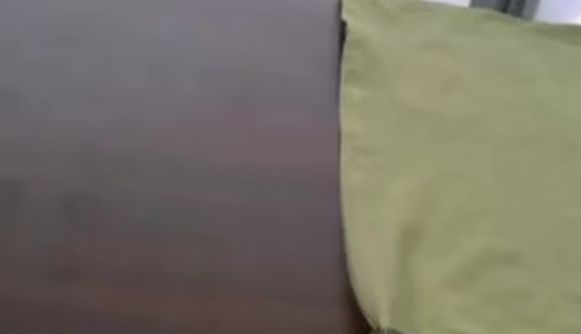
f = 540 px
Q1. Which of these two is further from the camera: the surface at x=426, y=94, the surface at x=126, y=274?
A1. surface at x=426, y=94

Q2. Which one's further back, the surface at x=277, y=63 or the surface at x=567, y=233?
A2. surface at x=277, y=63

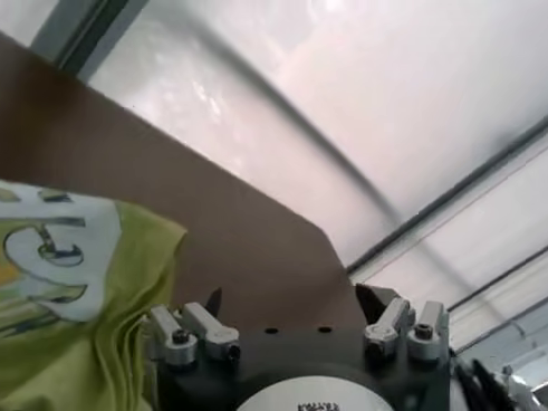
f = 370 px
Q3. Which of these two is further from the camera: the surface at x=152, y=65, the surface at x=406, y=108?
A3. surface at x=406, y=108

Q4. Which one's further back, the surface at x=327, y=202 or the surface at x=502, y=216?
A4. surface at x=502, y=216

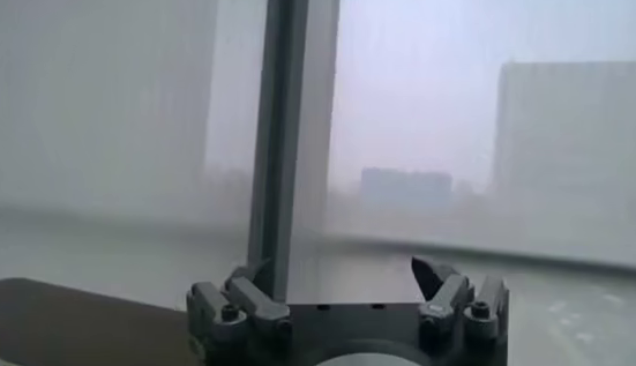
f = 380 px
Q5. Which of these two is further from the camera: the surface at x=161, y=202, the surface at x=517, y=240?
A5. surface at x=161, y=202

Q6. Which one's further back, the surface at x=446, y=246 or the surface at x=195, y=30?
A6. surface at x=195, y=30

